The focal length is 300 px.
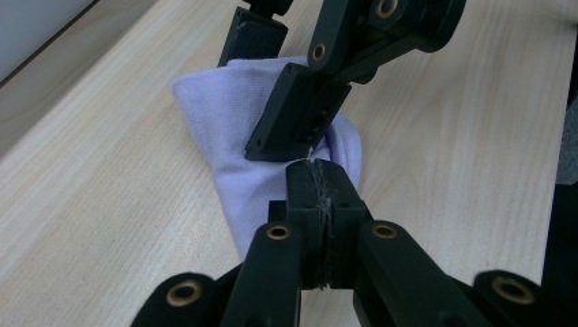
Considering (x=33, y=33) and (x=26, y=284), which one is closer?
(x=26, y=284)

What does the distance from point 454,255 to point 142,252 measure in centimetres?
12.9

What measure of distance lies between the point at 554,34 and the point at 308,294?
19.4cm

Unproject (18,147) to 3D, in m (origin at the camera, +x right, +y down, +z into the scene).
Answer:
(-0.128, -0.007, 0.139)

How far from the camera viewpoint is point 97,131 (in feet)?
0.466

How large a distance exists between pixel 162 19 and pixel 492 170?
0.622 feet

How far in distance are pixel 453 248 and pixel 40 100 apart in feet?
0.681

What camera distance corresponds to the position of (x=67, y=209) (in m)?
0.128

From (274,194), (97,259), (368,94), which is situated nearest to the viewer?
(274,194)

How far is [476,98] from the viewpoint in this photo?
0.149m

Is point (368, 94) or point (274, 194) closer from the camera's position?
point (274, 194)

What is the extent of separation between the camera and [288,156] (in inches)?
4.12

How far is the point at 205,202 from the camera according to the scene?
0.130m

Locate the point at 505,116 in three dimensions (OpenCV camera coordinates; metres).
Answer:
(0.108, -0.023, 0.145)

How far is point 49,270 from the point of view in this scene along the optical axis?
0.119 metres

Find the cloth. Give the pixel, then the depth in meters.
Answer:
(225, 116), 0.110 meters

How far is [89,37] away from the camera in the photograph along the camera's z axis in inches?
6.43

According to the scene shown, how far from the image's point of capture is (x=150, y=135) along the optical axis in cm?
14.1
